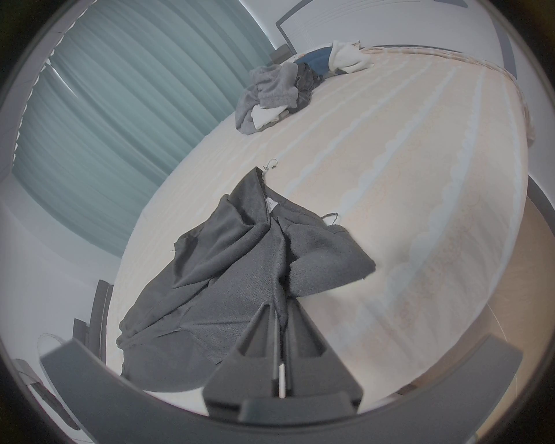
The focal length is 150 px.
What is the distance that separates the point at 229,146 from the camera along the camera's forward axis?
42.5 cm

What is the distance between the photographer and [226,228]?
170 mm

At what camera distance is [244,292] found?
0.365ft

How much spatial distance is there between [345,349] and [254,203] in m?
0.17

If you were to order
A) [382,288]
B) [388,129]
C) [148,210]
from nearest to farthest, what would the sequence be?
[382,288]
[388,129]
[148,210]

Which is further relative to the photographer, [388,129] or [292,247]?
[388,129]

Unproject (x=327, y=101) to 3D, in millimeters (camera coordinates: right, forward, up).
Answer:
(111, 268, 269)

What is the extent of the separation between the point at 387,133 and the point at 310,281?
0.20m

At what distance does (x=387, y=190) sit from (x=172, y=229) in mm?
433

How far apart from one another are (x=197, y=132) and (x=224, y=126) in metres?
0.72

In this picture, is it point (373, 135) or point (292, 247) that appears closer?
point (292, 247)

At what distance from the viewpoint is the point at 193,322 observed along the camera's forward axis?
12.2cm

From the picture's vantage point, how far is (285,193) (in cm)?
18.5

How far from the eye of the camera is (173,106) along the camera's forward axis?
3.177 ft

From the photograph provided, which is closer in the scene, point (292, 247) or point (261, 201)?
point (292, 247)

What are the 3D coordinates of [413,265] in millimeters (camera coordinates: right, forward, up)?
(94, 79, -30)

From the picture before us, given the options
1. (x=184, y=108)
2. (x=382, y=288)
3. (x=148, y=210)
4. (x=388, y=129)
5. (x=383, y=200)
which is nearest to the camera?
(x=382, y=288)

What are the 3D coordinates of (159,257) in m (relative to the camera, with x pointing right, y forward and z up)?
(-0.296, 0.311, -0.088)

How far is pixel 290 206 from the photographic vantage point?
163 mm

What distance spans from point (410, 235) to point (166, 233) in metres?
0.48

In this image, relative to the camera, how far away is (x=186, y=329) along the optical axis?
11.9cm

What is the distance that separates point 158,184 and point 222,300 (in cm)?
182.0

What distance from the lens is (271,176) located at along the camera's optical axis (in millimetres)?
217
